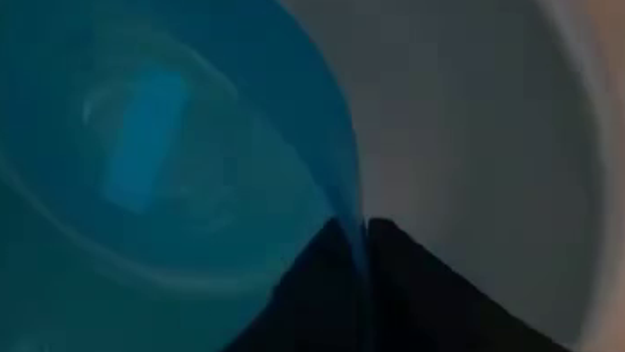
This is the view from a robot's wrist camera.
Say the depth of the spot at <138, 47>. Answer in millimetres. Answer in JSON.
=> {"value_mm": 146}
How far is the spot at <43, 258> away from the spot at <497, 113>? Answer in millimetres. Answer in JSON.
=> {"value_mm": 137}
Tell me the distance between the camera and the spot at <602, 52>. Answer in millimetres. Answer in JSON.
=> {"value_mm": 164}
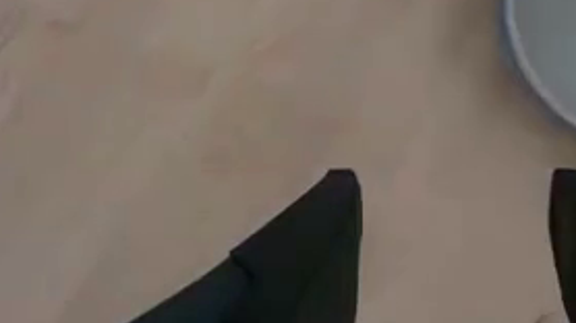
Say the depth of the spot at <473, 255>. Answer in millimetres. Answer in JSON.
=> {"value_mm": 425}
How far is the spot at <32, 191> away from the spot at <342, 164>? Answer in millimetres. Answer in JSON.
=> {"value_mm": 183}
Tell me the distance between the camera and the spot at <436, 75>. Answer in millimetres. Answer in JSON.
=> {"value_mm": 420}
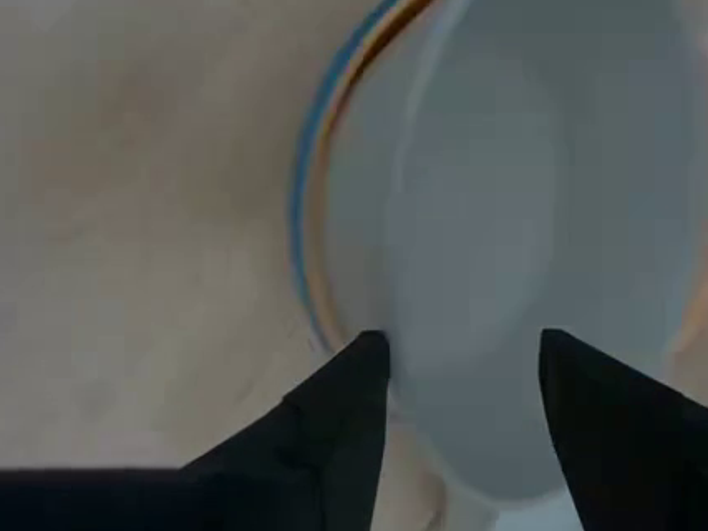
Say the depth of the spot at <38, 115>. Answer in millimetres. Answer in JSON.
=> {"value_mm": 187}
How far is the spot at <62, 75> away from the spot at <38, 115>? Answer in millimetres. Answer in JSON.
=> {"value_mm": 15}
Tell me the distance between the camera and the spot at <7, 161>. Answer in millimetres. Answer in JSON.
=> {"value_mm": 187}
